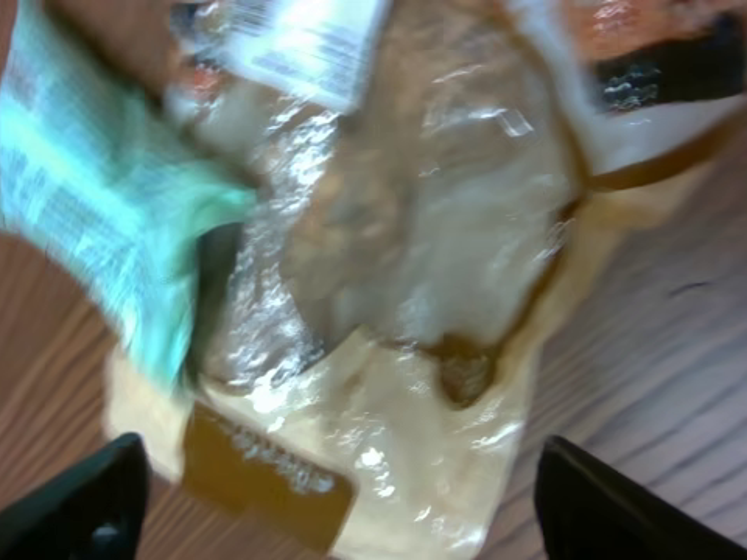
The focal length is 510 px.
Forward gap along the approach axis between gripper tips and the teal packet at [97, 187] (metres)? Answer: 0.093
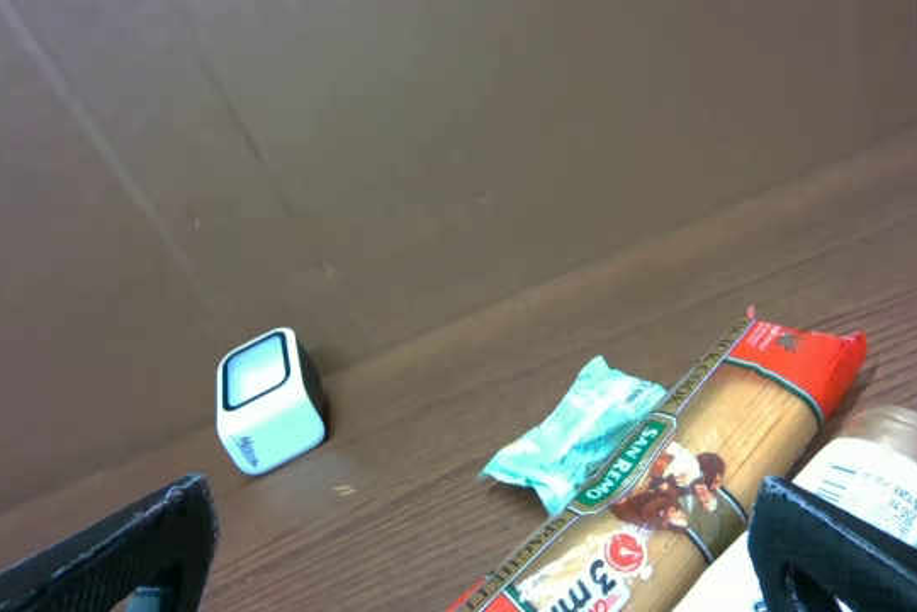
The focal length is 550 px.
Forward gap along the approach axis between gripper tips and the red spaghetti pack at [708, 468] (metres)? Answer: 0.144
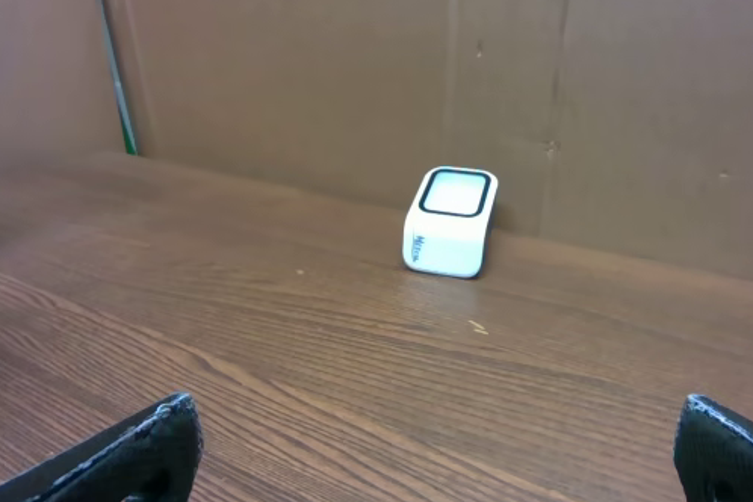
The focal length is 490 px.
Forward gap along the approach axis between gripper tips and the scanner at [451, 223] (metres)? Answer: 0.417
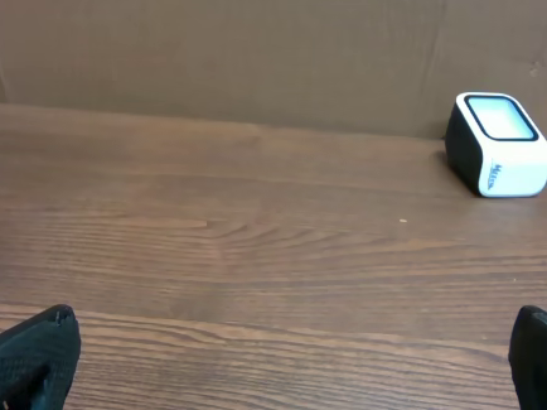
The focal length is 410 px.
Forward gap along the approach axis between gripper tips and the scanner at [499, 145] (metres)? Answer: 0.367
